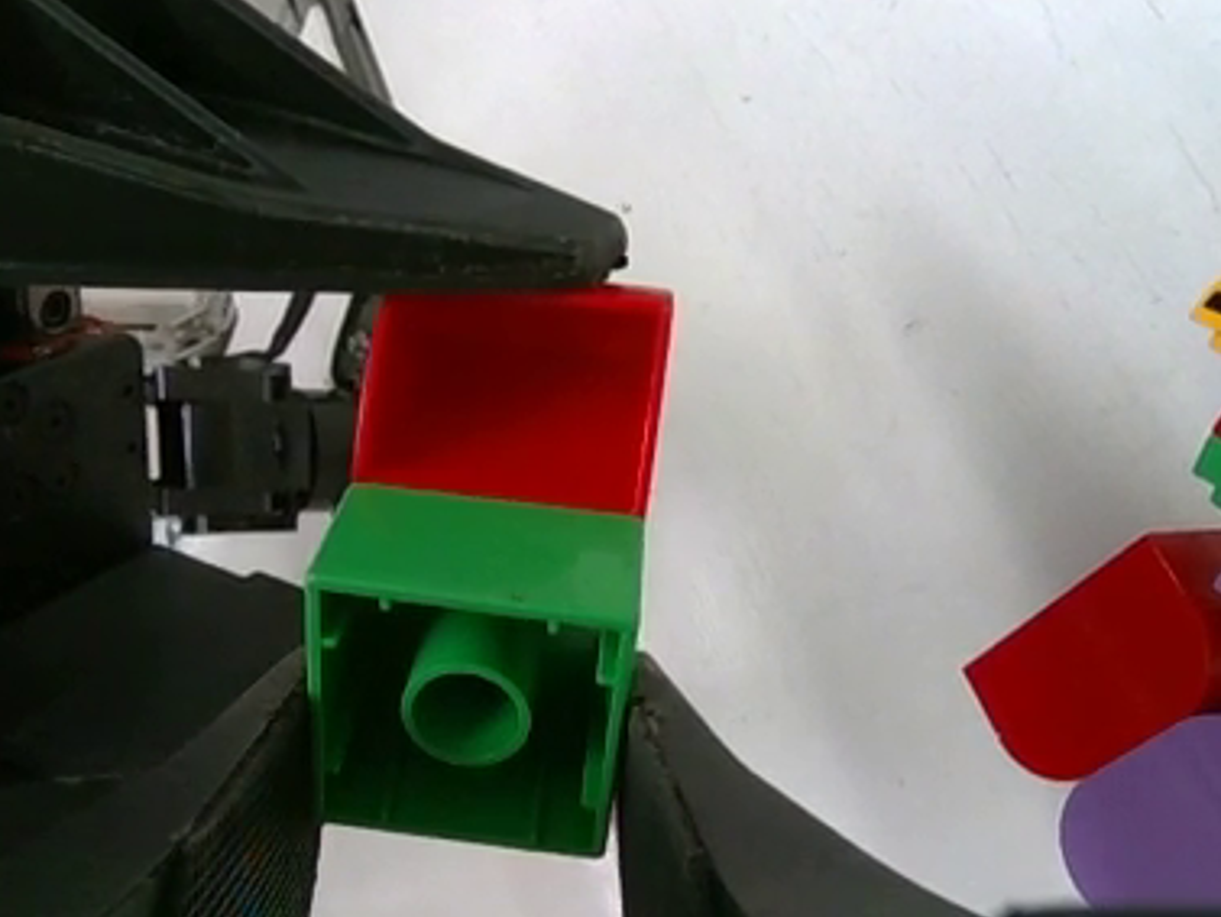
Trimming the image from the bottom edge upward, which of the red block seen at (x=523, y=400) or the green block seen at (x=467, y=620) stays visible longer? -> the red block
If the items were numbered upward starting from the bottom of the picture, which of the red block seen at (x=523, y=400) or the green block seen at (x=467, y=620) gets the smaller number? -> the green block
